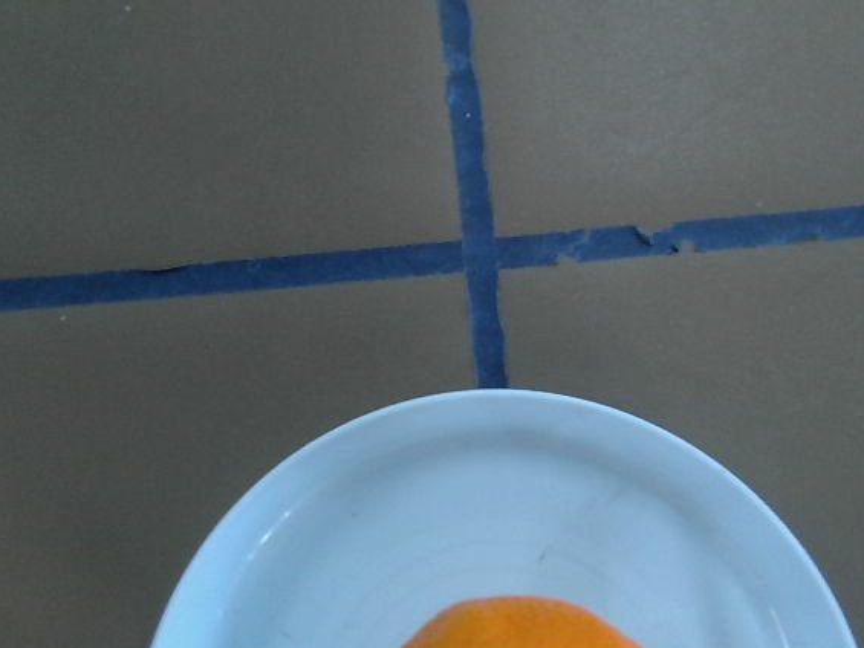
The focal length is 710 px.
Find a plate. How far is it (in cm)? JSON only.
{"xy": [442, 500], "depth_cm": 19.7}
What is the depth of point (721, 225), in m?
0.211
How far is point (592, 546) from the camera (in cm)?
19.7
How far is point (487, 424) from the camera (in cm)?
19.2
